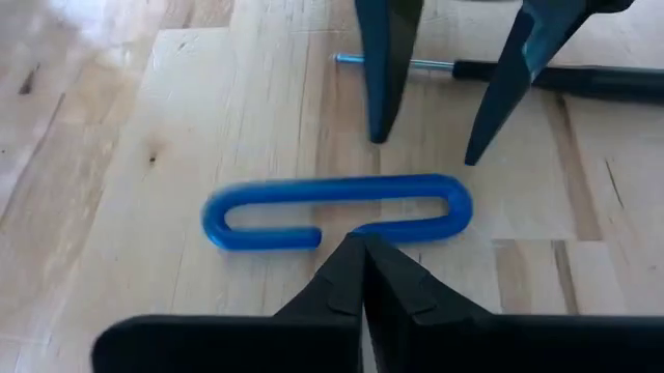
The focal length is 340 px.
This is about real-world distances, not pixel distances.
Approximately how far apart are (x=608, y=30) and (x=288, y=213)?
0.186 meters

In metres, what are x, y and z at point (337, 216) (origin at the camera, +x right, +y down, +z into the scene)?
(0.001, 0.011, 0.143)

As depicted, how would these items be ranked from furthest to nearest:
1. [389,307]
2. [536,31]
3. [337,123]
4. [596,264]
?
[337,123], [596,264], [536,31], [389,307]

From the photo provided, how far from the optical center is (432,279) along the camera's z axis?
2.85 inches

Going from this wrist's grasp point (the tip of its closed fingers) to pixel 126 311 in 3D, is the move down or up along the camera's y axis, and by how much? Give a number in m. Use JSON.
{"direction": "down", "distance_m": 0.031}

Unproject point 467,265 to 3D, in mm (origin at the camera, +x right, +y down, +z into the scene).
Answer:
(52, 30, 131)

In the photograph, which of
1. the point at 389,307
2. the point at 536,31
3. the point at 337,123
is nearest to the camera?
the point at 389,307

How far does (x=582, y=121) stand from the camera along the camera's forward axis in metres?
0.151

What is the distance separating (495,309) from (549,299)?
2.0 centimetres

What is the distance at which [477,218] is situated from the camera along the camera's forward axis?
0.451 ft

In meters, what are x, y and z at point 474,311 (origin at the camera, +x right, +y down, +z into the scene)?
(0.025, 0.022, 0.059)

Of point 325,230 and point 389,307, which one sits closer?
point 389,307

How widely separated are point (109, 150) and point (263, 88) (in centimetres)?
8.3

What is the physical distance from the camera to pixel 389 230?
0.440 feet

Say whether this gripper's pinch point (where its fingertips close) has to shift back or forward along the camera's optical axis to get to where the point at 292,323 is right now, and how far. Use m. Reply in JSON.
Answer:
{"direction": "back", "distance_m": 0.075}

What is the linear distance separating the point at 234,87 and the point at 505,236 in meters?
0.147

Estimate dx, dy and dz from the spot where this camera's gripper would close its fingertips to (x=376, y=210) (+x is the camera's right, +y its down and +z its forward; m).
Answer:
(0.008, -0.010, 0.033)

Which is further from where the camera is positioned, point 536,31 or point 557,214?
point 557,214

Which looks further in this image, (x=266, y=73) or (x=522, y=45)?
(x=266, y=73)

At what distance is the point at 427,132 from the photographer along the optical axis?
156 millimetres

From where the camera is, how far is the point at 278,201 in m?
0.146

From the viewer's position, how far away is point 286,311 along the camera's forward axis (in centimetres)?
5.9

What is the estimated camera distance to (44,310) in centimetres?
13.9

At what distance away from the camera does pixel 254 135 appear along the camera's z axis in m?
0.164

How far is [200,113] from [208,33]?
0.057 meters

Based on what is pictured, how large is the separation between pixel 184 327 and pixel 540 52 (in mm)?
122

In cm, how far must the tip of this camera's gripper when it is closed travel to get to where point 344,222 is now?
3.3
